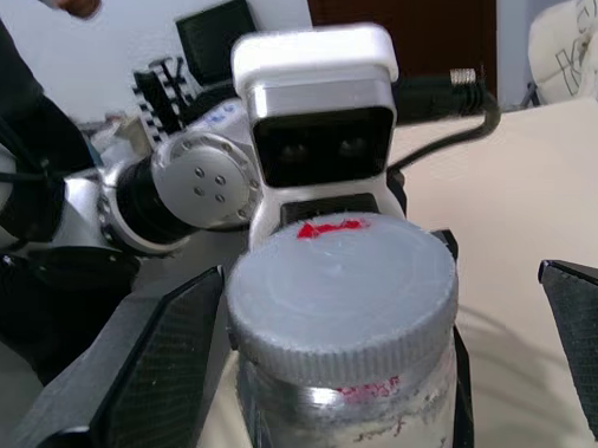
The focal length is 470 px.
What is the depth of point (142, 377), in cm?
6.4
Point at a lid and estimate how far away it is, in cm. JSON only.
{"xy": [343, 300], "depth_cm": 8.6}
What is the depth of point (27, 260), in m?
0.297
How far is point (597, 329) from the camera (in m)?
0.082
